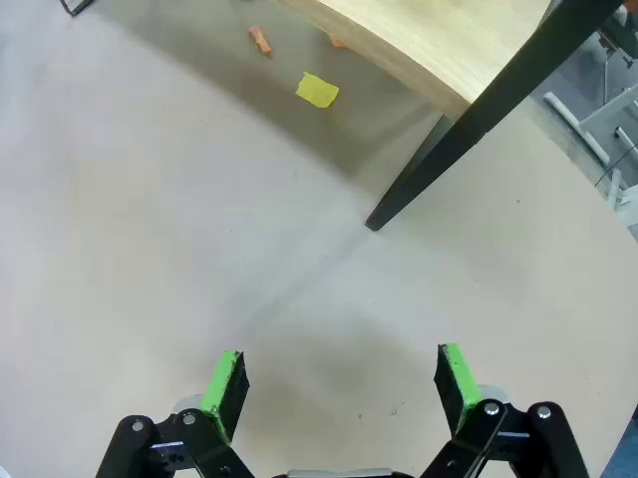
Prompt: What's the camera depth reading for the point at 315,226?
Response: About 0.253 meters from the camera.

Prompt: How much distance separates the camera from the point at 23,81?
Response: Its depth is about 0.291 meters.

Prompt: i need the depth for the point at 497,409
Response: 0.086 meters or so.

Prompt: Does the point at 286,105 fall at a range of less than 0.4 meters from the camera? Write 1 for yes and 0 for no.
Response: 1

Prompt: Where along the depth axis is the point at 453,357, counting from the camera?
Response: Its depth is about 0.120 meters.

